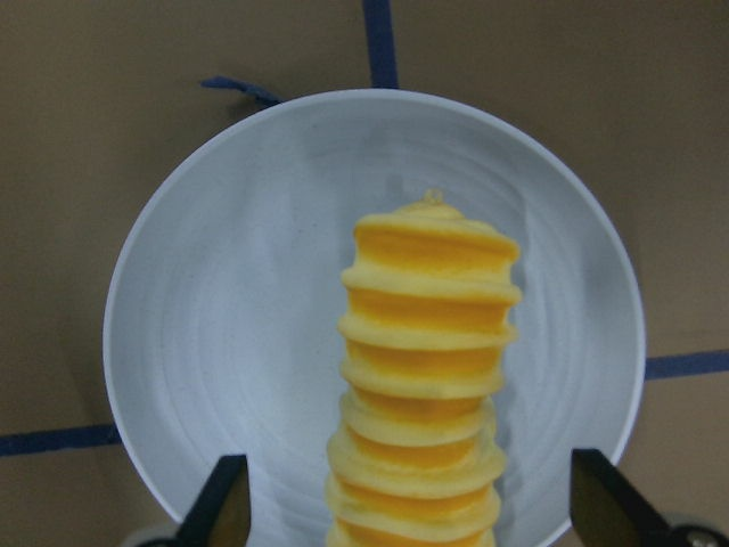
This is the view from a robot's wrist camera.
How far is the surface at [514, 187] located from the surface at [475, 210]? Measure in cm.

1.7 cm.

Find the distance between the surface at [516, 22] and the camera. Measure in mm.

194 mm.

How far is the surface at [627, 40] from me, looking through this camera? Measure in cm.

19.4 cm.

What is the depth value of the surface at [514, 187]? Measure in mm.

196 mm.

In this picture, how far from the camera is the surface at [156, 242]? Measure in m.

0.192 m.

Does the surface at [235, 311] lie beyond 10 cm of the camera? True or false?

True.

